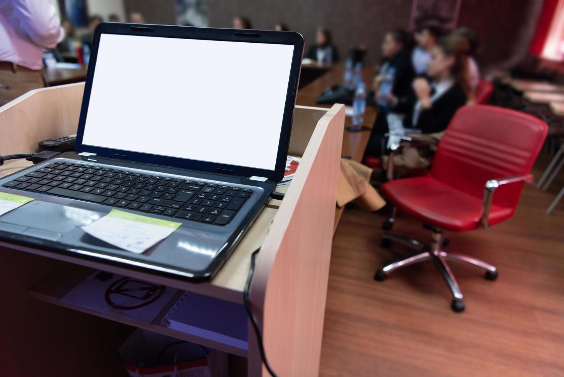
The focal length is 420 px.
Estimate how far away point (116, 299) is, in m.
0.820
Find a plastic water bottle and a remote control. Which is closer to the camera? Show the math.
Plastic water bottle: at (359, 105), depth ≈ 185.3 cm
Remote control: at (58, 144), depth ≈ 87.8 cm
Depths: 87.8 < 185.3
Closer to the camera: remote control
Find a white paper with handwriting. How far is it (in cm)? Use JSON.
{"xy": [131, 231], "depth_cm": 59.4}
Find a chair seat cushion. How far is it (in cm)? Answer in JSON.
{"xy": [440, 203], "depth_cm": 148.4}
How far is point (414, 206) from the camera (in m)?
1.467
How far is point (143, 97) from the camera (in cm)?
80.9
